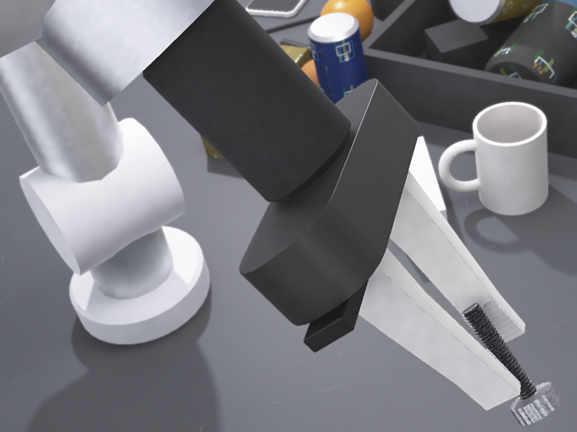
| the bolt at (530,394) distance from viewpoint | 0.374 m |
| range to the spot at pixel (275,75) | 0.322 m |
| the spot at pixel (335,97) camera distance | 1.023 m |
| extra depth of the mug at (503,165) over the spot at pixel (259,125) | 0.567 m |
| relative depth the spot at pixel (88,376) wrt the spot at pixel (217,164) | -0.201 m |
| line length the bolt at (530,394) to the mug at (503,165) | 0.537 m |
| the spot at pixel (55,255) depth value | 1.016 m |
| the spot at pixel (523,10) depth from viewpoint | 1.049 m |
